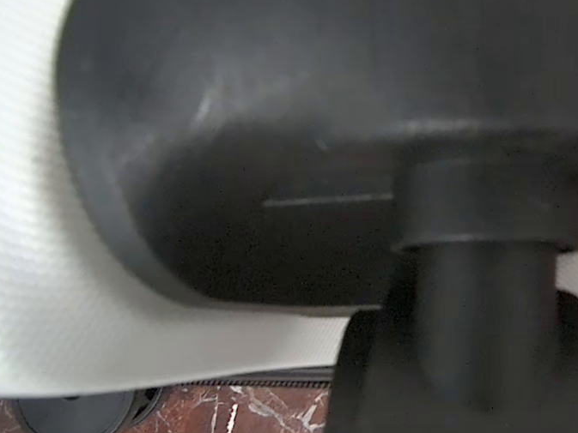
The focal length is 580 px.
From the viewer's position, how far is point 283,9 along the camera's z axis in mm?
66

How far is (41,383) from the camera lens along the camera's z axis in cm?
9.4

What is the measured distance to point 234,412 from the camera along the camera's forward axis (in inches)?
12.82

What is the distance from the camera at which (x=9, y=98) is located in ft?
0.28

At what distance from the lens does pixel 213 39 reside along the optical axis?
0.230 feet
